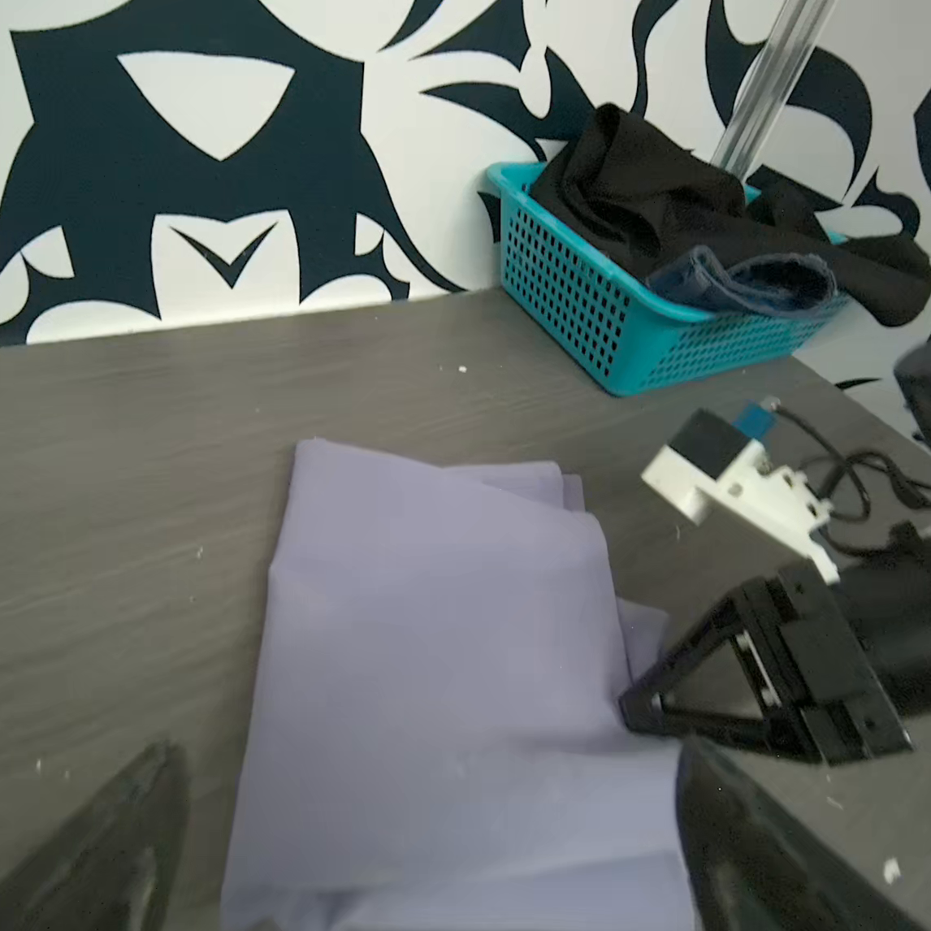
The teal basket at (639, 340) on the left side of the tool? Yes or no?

no

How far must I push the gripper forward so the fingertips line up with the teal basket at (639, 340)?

367 millimetres

